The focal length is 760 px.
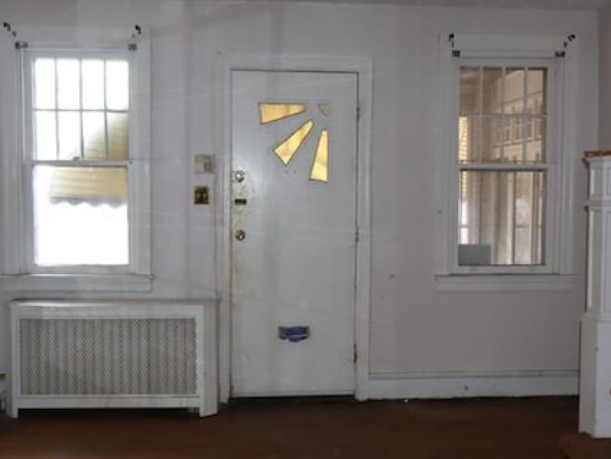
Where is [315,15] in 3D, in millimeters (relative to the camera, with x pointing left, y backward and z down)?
(-66, -4854, -1365)

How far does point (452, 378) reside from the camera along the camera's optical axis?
16.3 ft

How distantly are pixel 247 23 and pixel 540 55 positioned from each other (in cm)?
192

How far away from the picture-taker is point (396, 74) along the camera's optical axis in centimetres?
490

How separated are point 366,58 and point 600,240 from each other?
7.45ft

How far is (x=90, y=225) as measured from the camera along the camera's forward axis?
487 centimetres

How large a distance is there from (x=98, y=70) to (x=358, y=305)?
87.8 inches

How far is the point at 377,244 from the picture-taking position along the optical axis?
492 cm

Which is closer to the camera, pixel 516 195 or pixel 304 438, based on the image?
pixel 304 438

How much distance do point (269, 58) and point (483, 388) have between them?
101 inches

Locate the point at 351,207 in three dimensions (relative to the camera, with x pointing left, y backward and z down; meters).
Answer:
(-0.30, -4.90, -0.14)

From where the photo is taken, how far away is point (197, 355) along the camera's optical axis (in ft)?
15.0

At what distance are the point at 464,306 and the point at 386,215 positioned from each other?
800 mm

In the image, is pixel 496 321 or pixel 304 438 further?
pixel 496 321

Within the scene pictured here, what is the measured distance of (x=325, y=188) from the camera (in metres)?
4.88

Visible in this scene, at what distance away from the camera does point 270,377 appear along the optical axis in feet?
16.1

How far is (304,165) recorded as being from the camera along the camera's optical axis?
15.9 feet

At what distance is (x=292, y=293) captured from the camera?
4890mm

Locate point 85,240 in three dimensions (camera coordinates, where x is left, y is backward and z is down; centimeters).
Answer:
(140, -486, 7)

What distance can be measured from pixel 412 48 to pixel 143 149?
6.03ft
